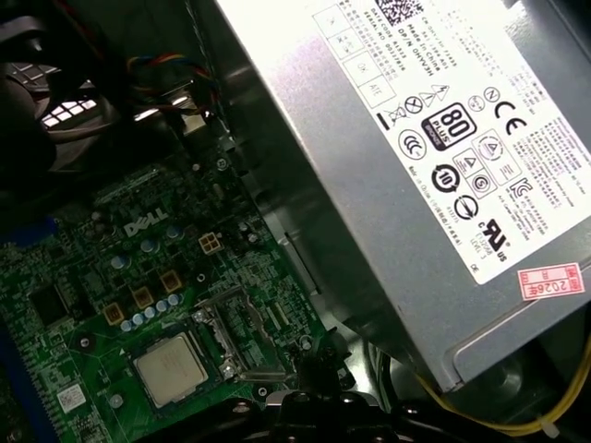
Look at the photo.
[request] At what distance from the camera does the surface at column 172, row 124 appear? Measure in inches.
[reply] 7.8
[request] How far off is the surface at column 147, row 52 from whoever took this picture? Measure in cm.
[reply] 15.2
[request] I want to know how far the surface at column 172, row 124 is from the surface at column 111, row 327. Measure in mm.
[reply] 123
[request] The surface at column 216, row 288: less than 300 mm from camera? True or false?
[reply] true
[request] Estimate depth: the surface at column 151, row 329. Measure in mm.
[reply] 212
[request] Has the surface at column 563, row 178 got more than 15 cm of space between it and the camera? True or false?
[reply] false
